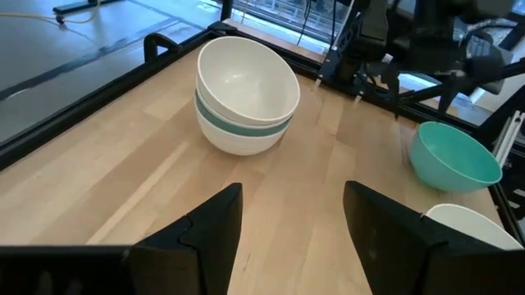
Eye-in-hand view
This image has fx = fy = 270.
What does the top white bowl at (247, 80) measure across? Give it in centimeters. Tell me briefly.
14.8 cm
What is the depth value of the teal bowl at (472, 169)? Give it in centimeters. Tell me briefly.
I'd estimate 48.9 cm.
Measure the top white bowl at (247, 80) to the teal bowl at (472, 169), straight line. Give it in centimeters. Tell me briefly.
Somewhere around 44.6 cm.
